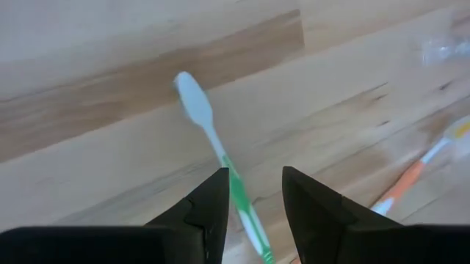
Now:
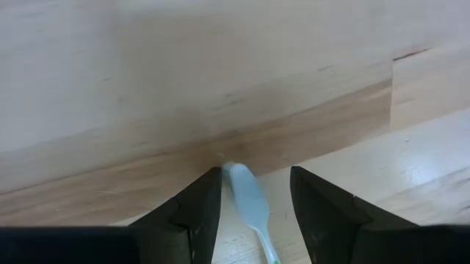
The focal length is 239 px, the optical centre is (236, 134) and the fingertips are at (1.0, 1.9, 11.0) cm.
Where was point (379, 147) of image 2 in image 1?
[300, 68]
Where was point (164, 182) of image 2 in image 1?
[127, 96]
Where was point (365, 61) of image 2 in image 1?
out of view
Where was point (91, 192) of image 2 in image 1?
[69, 104]
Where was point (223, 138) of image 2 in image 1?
[171, 56]
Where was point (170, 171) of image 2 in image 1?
[130, 87]
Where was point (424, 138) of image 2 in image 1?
[335, 61]
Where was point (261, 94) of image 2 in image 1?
[197, 21]
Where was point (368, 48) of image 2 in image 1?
out of view
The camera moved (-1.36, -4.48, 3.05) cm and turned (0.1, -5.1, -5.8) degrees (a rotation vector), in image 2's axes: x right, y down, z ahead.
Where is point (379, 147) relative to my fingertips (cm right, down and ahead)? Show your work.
Same point in image 1: (300, 68)
Lens distortion: small
With the camera's turn undone = (300, 68) rotated by (-0.1, 5.1, 5.8) degrees = (330, 75)
Shift in y = 75 − 147 = -72 px
Pixels from centre = 75 − 134 = -59 px
Depth = (focal length × move down − pixels from centre × move ahead) / shift = (239 × (-4.48) − (-59) × 3.05) / (-72) = (-1070.72 − (-179.95)) / (-72) = -890.77 / (-72) = 12.4 cm
Right of the camera = (x − centre x) × depth / focal length = (379 − 236) × 12.4 / 239 = 7.4 cm
Down from the camera = (y − centre y) × depth / focal length = (147 − 134) × 12.4 / 239 = 0.7 cm
Offset = (right, down, depth) − fingertips = (7.4, 0.7, 12.4) − (1.0, 1.9, 11.0) = (6.4, -1.2, 1.4) cm
Would closing now pinch that exact spot? no
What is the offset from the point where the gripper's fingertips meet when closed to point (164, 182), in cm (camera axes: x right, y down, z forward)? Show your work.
Same point in image 1: (127, 96)
Lens distortion: small
With the camera's turn undone = (127, 96) rotated by (-0.1, 5.1, 5.8) degrees = (156, 88)
Shift in y = 88 − 182 = -94 px
Pixels from centre = 88 − 134 = -46 px
Depth = (focal length × move down − pixels from centre × move ahead) / shift = (239 × (-4.48) − (-46) × 3.05) / (-94) = (-1070.72 − (-140.3)) / (-94) = -930.42 / (-94) = 9.9 cm
Right of the camera = (x − centre x) × depth / focal length = (164 − 236) × 9.9 / 239 = -3.0 cm
Down from the camera = (y − centre y) × depth / focal length = (182 − 134) × 9.9 / 239 = 2.0 cm
Offset = (right, down, depth) − fingertips = (-3.0, 2.0, 9.9) − (1.0, 1.9, 11.0) = (-4.0, 0.1, -1.1) cm
Would closing now pinch that exact spot? maybe
